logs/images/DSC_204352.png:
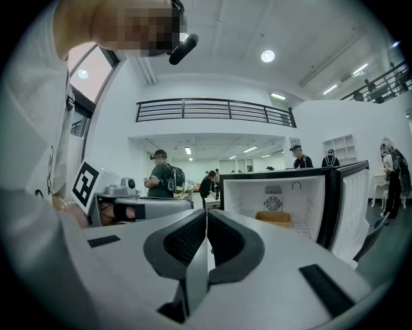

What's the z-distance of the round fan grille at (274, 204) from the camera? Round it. It's about 0.4 m away.
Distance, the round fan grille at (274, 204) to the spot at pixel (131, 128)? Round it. Roughly 3.7 m.
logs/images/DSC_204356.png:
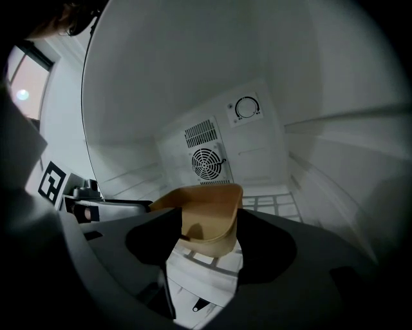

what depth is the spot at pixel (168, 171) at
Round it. 0.3 m from the camera.
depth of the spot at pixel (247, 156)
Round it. 0.2 m, roughly.
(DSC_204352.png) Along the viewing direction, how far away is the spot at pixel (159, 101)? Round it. 2.8 m from the camera.
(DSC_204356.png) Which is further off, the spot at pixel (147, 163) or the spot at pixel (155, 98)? The spot at pixel (147, 163) is further away.
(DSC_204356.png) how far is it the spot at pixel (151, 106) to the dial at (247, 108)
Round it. 0.2 m or so.
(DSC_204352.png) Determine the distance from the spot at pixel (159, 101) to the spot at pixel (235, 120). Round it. It's about 2.6 m.
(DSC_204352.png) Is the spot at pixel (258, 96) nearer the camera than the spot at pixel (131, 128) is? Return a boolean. False
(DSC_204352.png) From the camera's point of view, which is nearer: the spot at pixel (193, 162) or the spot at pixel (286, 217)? The spot at pixel (286, 217), by the look of it.
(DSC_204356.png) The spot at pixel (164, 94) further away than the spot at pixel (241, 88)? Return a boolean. False
